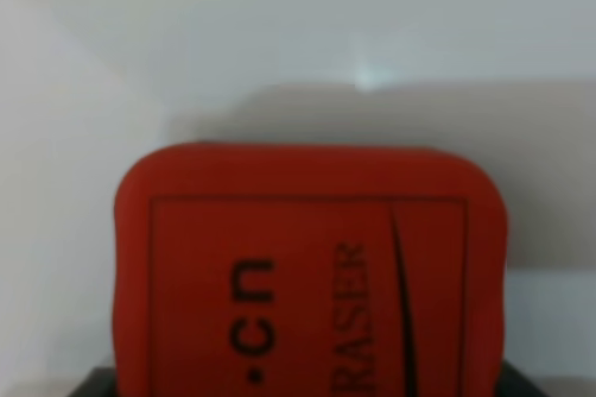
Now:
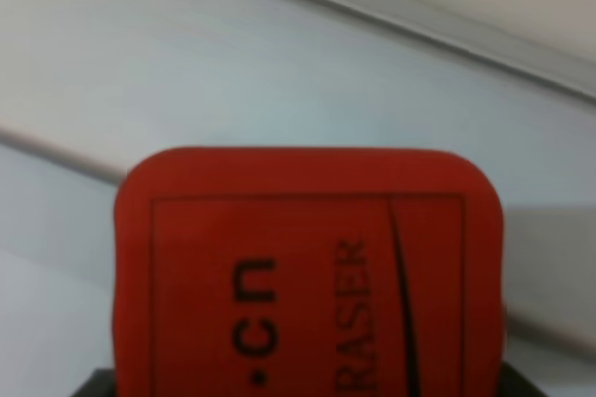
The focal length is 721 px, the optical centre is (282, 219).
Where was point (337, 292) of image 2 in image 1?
moved
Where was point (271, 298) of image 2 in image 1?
moved
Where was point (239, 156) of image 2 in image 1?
moved
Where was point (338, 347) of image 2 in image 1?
moved
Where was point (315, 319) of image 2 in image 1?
moved
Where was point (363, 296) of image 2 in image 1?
moved
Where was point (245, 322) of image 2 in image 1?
moved
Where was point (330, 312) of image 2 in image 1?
moved
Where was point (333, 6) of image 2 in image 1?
out of view
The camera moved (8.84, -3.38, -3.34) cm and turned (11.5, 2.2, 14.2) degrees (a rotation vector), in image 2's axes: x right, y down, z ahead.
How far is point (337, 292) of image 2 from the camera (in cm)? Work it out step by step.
Same point in image 1: it moved, so can't triangulate
Estimated depth ≈ 11.1 cm
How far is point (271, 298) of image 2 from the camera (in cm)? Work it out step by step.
Same point in image 1: it moved, so can't triangulate
Estimated depth ≈ 11.1 cm
